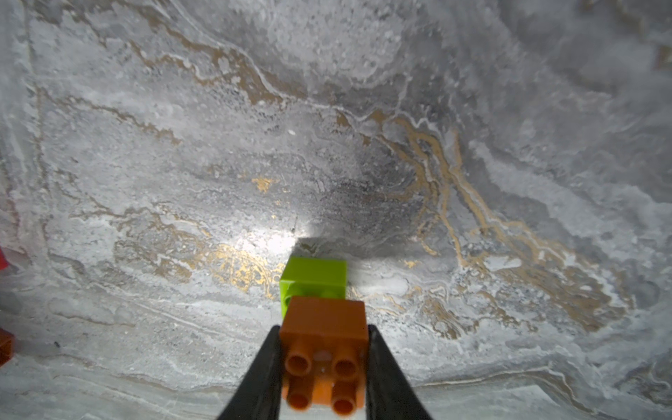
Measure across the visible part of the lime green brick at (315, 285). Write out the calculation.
Actual size: about 3.2 cm
Edges: (279, 285), (346, 285)
Size in the image = 346 - 279 = 67 px
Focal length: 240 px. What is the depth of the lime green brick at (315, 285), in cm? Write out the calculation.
Distance from the camera = focal length * actual size / size in the image = 240 * 3.2 / 67 = 11.5 cm
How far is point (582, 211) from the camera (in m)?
0.101
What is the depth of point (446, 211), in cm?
10.9
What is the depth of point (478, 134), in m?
0.096
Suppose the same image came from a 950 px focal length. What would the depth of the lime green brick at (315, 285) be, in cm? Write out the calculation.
Distance from the camera = focal length * actual size / size in the image = 950 * 3.2 / 67 = 45.4 cm
